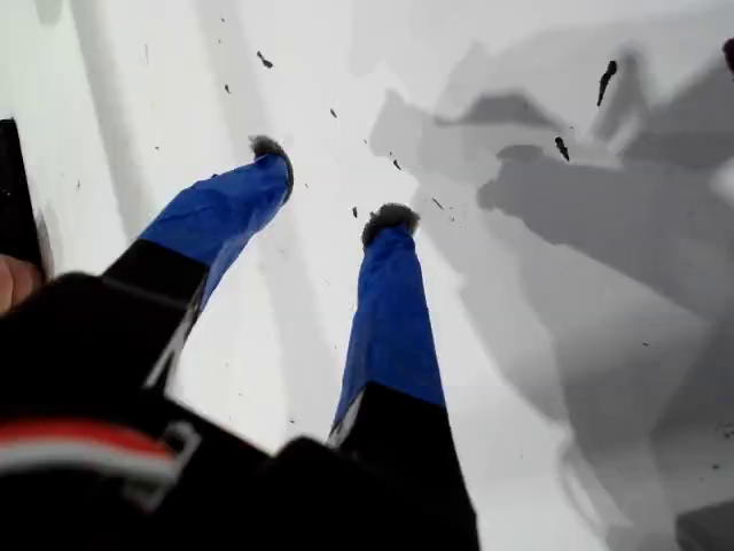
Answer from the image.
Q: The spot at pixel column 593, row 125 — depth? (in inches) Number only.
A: 4.3
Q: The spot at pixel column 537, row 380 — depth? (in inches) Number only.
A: 5.5
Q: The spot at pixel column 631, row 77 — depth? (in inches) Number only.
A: 4.0
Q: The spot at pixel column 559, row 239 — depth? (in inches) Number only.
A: 4.8
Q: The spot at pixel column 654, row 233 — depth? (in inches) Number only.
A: 4.3
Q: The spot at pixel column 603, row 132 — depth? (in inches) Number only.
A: 4.2
